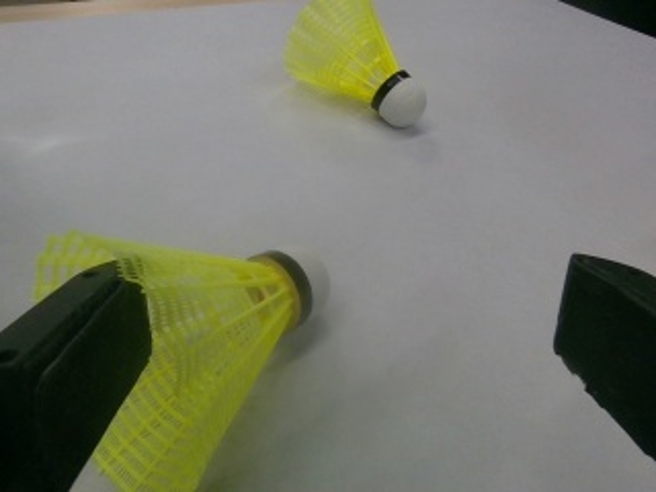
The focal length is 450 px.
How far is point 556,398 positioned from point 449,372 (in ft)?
0.12

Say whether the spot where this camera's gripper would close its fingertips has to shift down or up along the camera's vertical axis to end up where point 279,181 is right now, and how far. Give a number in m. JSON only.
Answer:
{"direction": "up", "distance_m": 0.038}

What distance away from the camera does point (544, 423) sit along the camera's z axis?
0.14m

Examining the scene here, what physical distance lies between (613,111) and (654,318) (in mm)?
299

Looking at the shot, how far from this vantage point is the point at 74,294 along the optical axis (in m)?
0.07

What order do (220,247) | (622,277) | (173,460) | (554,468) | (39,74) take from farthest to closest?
(39,74), (220,247), (554,468), (173,460), (622,277)

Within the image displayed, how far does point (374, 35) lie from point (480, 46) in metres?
0.16

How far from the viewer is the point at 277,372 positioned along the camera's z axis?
14.0 centimetres

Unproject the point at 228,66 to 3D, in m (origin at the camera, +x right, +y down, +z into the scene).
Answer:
(-0.065, -0.117, 0.287)

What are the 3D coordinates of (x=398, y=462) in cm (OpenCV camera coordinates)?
(2.0, 6.1, 12.6)

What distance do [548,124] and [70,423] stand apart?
30.3 centimetres

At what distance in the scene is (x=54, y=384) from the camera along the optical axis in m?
0.06

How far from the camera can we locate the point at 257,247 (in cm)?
17.8

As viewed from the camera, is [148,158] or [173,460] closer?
[173,460]

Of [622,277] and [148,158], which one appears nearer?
[622,277]

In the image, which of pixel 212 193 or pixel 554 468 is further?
pixel 212 193

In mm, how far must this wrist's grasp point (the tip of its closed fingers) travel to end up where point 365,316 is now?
51

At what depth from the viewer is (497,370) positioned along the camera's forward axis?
15.2cm

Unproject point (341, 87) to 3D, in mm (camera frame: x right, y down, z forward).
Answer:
(7, -91, 256)

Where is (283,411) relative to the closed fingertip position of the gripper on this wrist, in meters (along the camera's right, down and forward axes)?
(-0.018, 0.042, 0.018)

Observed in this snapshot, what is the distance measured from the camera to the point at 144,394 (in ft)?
0.32

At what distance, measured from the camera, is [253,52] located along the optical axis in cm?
30.6

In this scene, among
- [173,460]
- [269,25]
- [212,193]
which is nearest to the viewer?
[173,460]

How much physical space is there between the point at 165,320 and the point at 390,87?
0.19 meters

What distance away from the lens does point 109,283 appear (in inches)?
2.99

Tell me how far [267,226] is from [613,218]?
170 millimetres

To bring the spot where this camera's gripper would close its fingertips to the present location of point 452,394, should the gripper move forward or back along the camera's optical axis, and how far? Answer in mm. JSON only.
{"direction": "forward", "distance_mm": 30}
